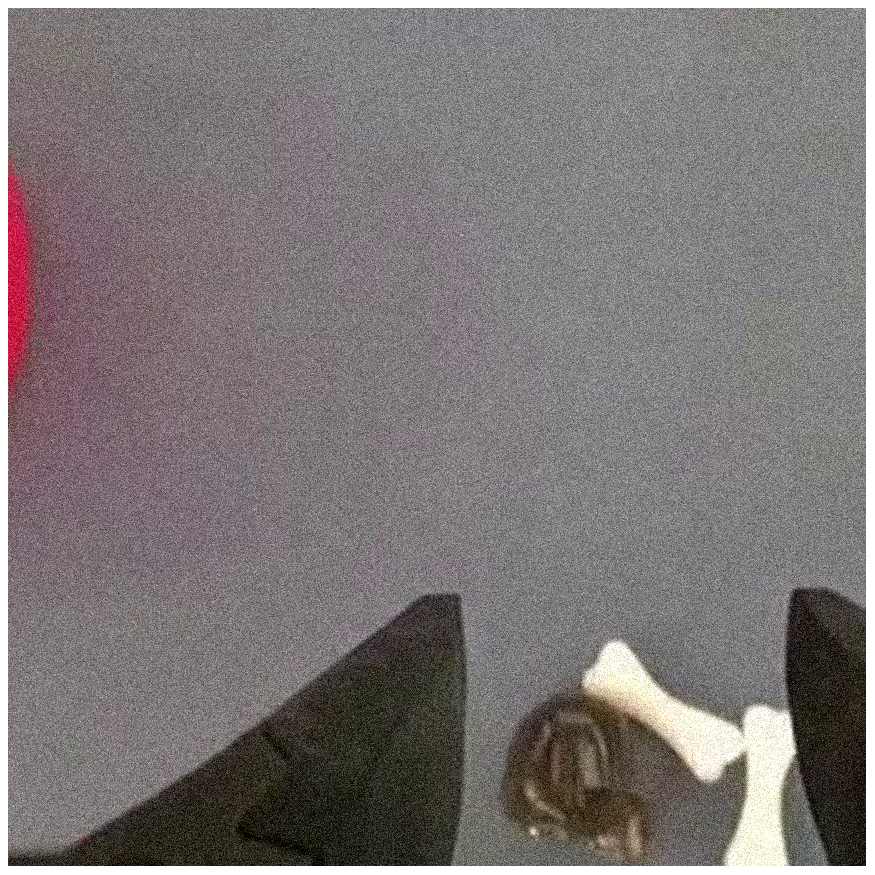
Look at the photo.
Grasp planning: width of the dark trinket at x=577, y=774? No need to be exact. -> The dark trinket at x=577, y=774: about 18 mm.
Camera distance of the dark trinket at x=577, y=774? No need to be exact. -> The depth is 146 mm.
